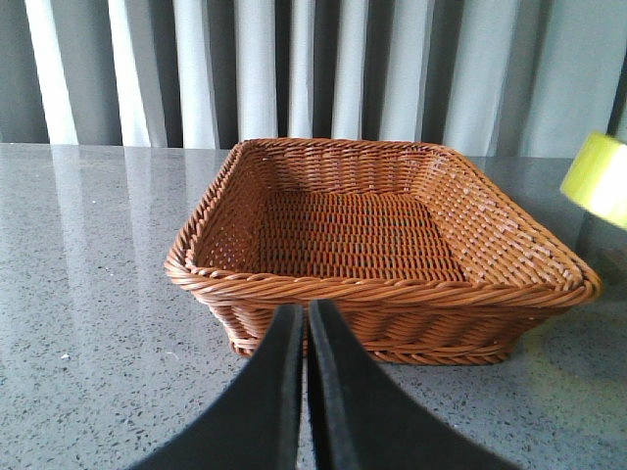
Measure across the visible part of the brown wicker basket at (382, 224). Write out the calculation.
Real span ≈ 24.1 cm
Opposite edges: (174, 241), (582, 260)
Span in the image = sqrt((582 - 174)^2 + (260 - 241)^2) = 408 px
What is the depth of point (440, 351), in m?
0.29
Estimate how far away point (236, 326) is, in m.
0.28
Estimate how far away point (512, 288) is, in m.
0.25
